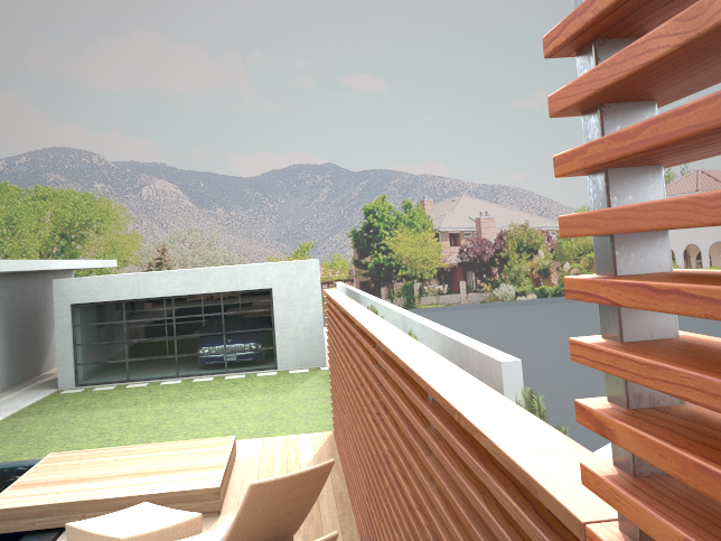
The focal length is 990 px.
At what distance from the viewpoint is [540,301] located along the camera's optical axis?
177 feet

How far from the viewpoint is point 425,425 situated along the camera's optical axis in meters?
3.26

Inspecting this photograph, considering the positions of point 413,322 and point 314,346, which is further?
point 314,346

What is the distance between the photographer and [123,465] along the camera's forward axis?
395 inches

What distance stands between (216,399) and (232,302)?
5.21 m

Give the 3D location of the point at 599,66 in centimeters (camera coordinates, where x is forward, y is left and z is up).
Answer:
(115, -28, 24)

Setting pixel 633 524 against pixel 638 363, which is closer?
pixel 638 363

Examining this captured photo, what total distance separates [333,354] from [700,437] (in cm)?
946

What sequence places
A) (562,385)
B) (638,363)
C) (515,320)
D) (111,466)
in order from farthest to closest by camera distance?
(515,320) > (562,385) > (111,466) > (638,363)

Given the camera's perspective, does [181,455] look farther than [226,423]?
No

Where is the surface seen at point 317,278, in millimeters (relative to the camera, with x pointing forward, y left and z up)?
(26053, 1124, -190)

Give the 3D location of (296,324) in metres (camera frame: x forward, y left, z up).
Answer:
(26.04, 1.67, -1.38)

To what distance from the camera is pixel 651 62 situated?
0.99 metres

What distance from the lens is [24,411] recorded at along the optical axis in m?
21.8

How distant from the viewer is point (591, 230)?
1.24m

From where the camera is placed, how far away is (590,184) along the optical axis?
1.34m

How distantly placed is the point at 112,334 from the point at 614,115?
2554cm

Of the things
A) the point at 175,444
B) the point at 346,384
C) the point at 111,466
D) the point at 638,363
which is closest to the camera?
the point at 638,363

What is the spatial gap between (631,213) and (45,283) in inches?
1242

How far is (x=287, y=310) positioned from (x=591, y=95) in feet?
81.9

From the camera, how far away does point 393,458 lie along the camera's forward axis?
4.46 m

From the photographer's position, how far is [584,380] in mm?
23204

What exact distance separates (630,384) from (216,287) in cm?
2492
